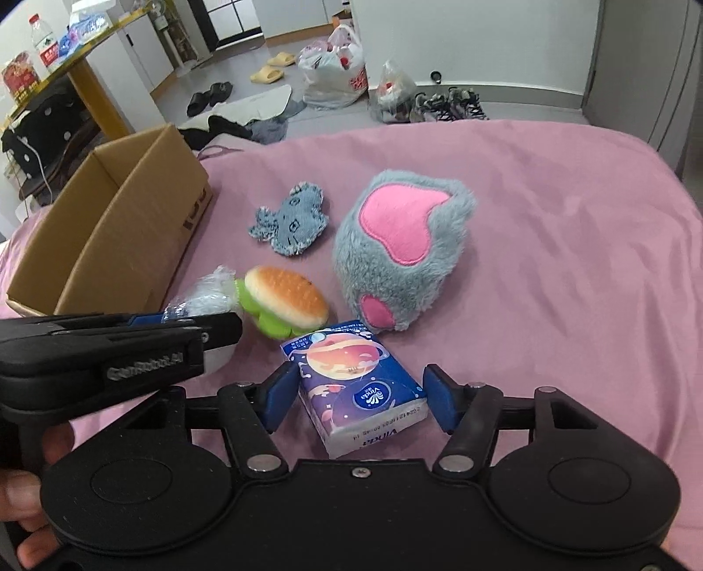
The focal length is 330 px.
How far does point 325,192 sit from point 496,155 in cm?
15.5

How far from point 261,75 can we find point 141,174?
1.67m

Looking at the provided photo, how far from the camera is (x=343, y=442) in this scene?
114mm

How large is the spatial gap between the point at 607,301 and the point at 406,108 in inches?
40.74

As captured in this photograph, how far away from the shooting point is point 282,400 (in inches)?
4.27

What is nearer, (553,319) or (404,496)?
(404,496)

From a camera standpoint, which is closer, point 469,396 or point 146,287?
point 469,396

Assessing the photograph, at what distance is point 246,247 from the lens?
262mm

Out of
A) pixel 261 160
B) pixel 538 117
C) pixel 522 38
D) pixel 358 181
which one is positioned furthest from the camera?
pixel 538 117

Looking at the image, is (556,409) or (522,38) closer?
(556,409)

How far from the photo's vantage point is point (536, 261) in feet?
0.65

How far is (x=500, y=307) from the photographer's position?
0.19 meters

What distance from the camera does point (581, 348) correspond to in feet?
0.54

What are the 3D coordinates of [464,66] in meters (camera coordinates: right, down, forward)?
(0.383, -0.836, 0.973)

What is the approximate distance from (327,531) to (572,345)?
18.4cm

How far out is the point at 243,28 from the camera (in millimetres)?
2035

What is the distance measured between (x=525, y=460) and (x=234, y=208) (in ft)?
0.98

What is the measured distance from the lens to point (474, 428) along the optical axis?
0.231 ft

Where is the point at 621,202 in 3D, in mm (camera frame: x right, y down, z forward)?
(217, -73, 203)

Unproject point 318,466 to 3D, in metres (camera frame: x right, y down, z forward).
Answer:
(-0.009, 0.035, 0.057)

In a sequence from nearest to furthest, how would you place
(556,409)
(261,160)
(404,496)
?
(404,496) → (556,409) → (261,160)

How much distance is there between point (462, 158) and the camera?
261 mm

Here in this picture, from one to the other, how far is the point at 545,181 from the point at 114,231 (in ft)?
1.11
